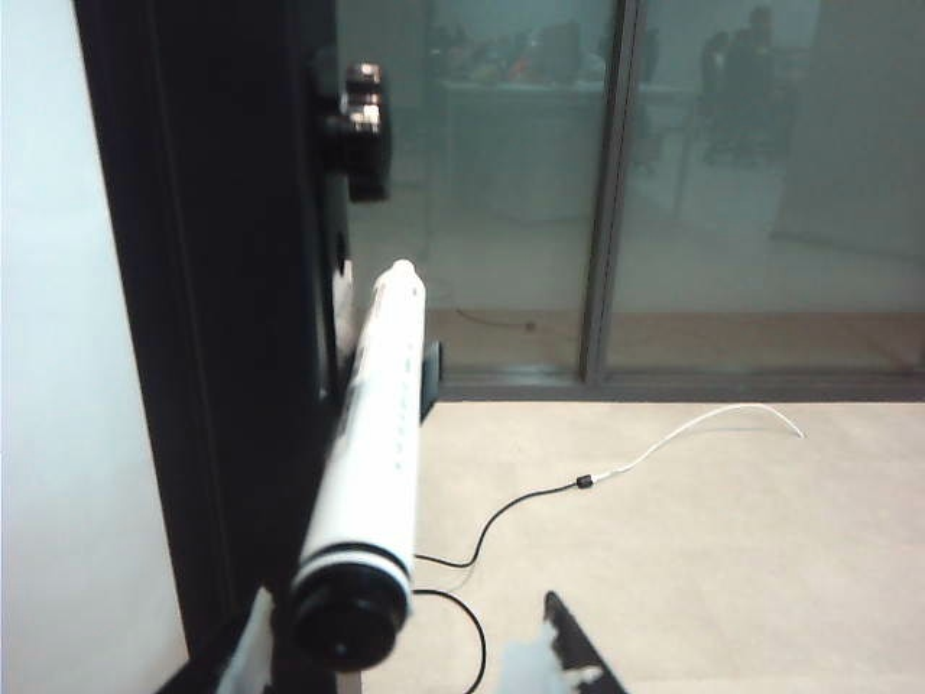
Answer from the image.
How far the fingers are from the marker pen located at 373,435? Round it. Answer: 1 in
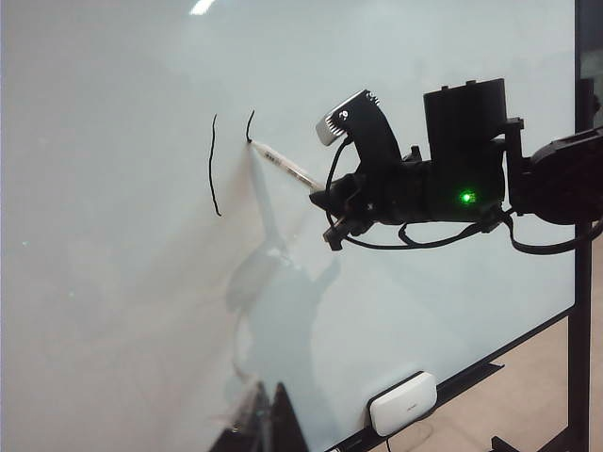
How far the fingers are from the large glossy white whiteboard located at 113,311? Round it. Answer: 18 in
